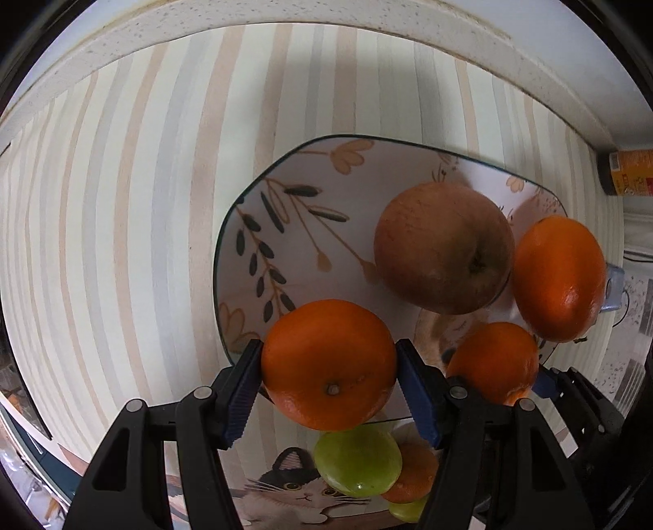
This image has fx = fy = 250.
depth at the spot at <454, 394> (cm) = 7.1
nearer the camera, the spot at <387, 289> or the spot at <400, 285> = spot at <400, 285>
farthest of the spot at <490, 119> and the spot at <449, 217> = spot at <490, 119>
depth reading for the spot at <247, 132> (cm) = 12.3
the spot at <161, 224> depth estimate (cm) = 12.5
